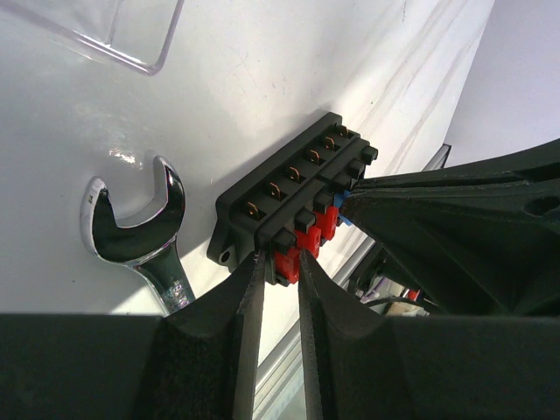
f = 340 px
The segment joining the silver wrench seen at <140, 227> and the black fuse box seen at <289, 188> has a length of 7.0 centimetres.
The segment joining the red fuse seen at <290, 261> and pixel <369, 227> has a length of 4.2 centimetres.
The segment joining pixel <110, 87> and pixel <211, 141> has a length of 4.3 centimetres.
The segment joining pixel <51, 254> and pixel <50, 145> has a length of 3.1 centimetres.
